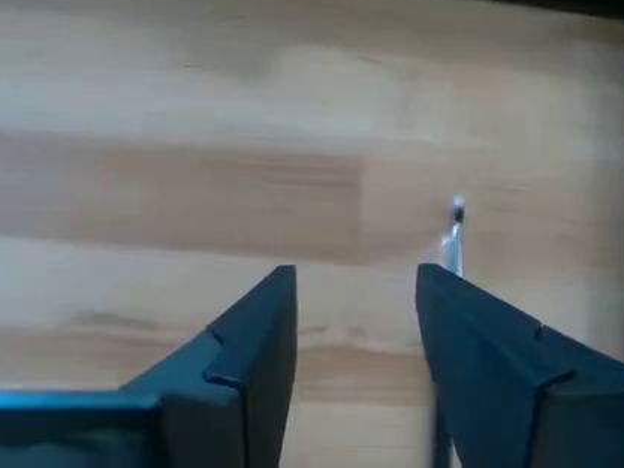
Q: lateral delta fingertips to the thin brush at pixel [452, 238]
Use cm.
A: right 3.4 centimeters
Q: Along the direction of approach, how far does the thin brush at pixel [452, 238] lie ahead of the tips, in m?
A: about 0.052 meters
